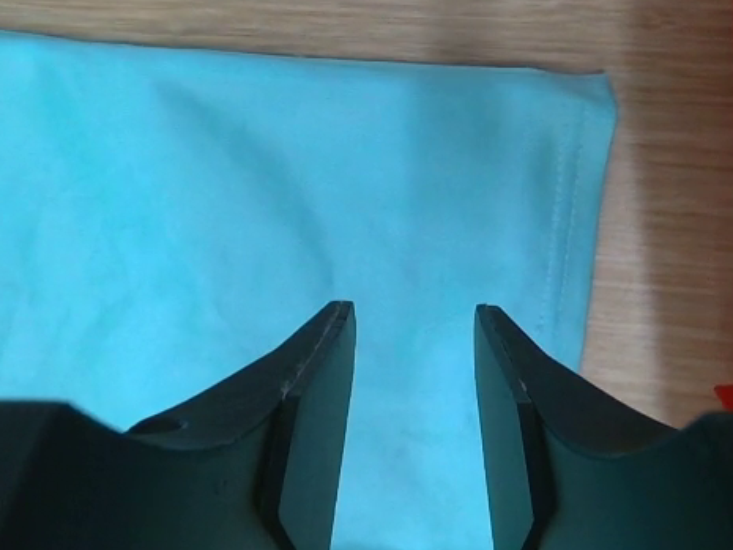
Operator: In this image, is point (x=357, y=230) over 10 cm away from the camera?
Robot: Yep
Operator: distance point (x=48, y=295) and point (x=357, y=230)
Report lengths in centimetres.
Robot: 14.1
Operator: For this image, is the camera closer to point (x=620, y=60) or not, when compared with point (x=305, y=229)?
Robot: Yep
Operator: So how far away from us is point (x=648, y=342) in this picture in centimetres?
Robot: 21.7
Operator: Depth check: which is nearer the camera, point (x=513, y=182) or point (x=48, y=295)?
Robot: point (x=513, y=182)
